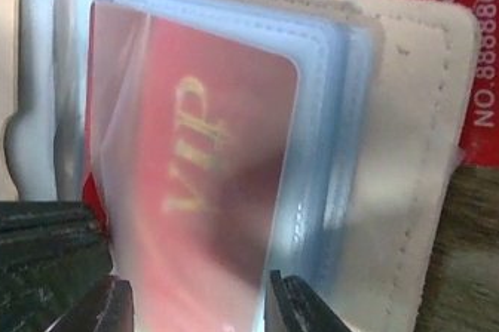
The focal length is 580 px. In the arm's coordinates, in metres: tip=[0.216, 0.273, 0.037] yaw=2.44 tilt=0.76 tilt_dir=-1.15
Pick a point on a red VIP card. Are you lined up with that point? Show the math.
Red VIP card: at (207, 160)
Going straight down, the gripper lands at: (243, 284)
Error right in the image ≈ -0.007 m
Error up in the image ≈ 0.023 m
Image right, in the arm's axes = (cos(yaw), sin(yaw)) = (cos(2.44), sin(2.44)) = (-0.764, 0.645)
Image up, in the arm's axes = (-sin(yaw), cos(yaw)) = (-0.645, -0.764)
Move = error right × image right + error up × image up = -0.007 × (-0.764, 0.645) + 0.023 × (-0.645, -0.764) = (-0.009, -0.022) m
New position = tip + move = (0.216, 0.273) + (-0.009, -0.022) = (0.207, 0.251) m
Length of the move = √((-0.009)² + (-0.022)²) = 0.024 m
Lined up (within 0.02 m)? 0.024 ≥ 0.02, so no
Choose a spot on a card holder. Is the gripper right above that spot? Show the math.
Card holder: at (415, 131)
Going straight down, the gripper lands at: (243, 284)
Error right in the image ≈ 0.027 m
Error up in the image ≈ 0.031 m
Image right, in the arm's axes = (cos(yaw), sin(yaw)) = (cos(2.44), sin(2.44)) = (-0.764, 0.645)
Image up, in the arm's axes = (-sin(yaw), cos(yaw)) = (-0.645, -0.764)
Move = error right × image right + error up × image up = 0.027 × (-0.764, 0.645) + 0.031 × (-0.645, -0.764) = (-0.041, -0.006) m
New position = tip + move = (0.216, 0.273) + (-0.041, -0.006) = (0.175, 0.267) m
Length of the move = √((-0.041)² + (-0.006)²) = 0.041 m
Lined up (within 0.02 m)? 0.041 ≥ 0.02, so no
